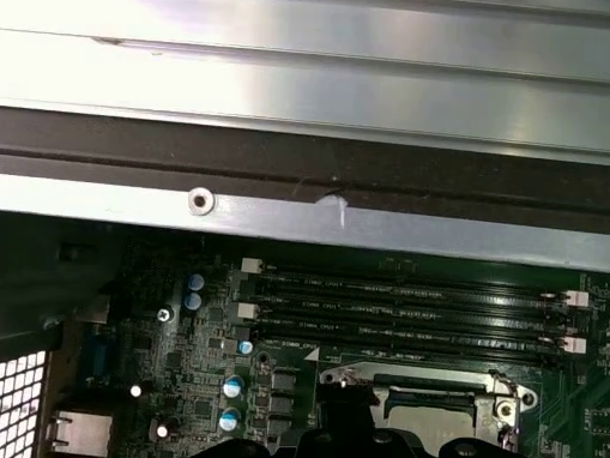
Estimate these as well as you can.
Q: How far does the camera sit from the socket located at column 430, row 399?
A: 218 mm
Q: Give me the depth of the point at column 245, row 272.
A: 228 mm
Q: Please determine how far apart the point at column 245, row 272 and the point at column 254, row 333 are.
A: 30 mm
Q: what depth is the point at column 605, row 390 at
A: 221 mm
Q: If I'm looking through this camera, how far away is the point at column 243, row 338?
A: 210 mm
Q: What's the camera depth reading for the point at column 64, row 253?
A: 145 mm
